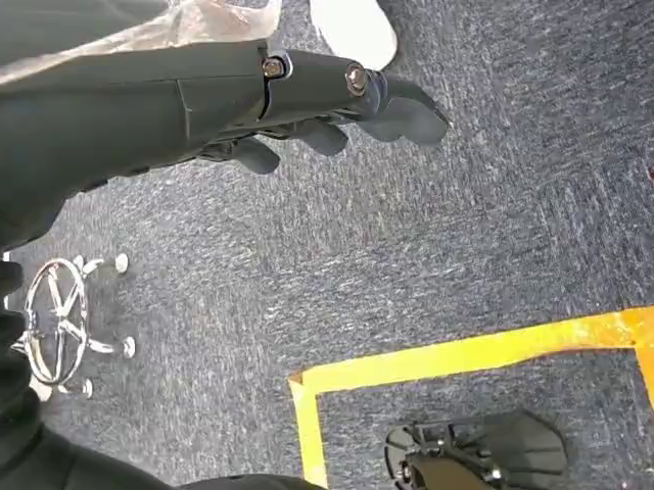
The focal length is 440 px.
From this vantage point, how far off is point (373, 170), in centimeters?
70.6cm
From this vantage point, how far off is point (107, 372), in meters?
1.038m
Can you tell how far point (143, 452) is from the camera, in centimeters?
93.3cm
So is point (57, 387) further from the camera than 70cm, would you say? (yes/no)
Yes
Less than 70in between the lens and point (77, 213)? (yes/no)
Yes
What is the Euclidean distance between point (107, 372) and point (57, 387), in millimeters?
201mm
